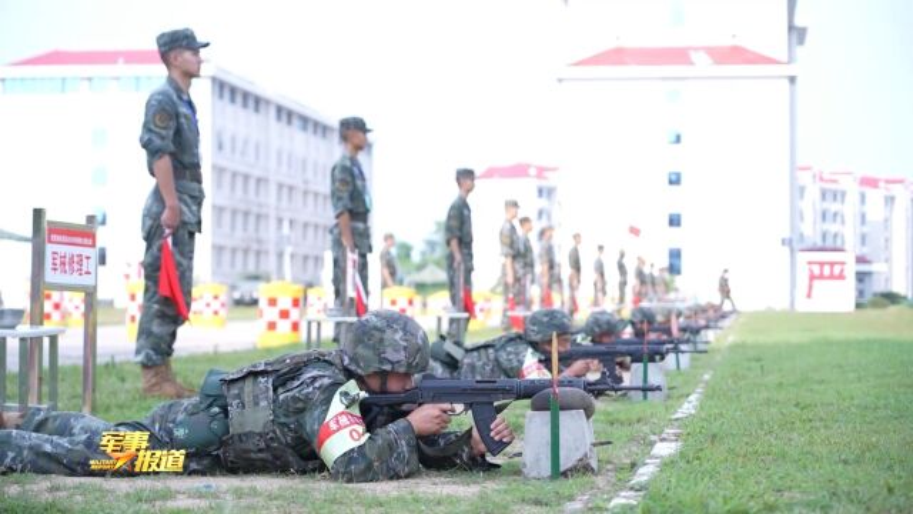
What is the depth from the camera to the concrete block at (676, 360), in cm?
1580.9
